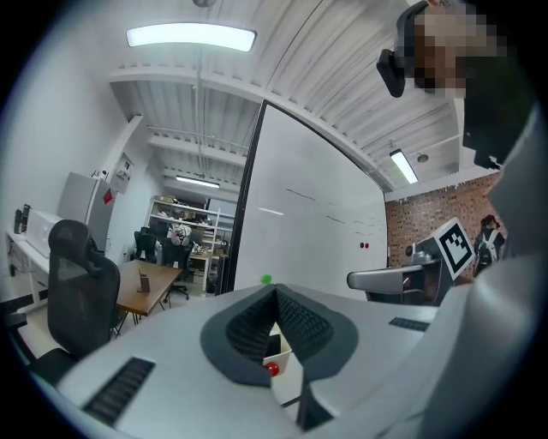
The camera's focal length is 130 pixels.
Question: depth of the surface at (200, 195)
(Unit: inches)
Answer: Approximately 175.2 inches.

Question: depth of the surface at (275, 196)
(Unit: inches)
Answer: Approximately 15.1 inches.

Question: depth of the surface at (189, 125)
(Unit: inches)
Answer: Approximately 73.5 inches.

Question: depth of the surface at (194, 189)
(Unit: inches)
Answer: Approximately 163.8 inches.

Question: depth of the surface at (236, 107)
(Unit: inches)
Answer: Approximately 62.4 inches.

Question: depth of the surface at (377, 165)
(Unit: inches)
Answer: Approximately 92.3 inches.

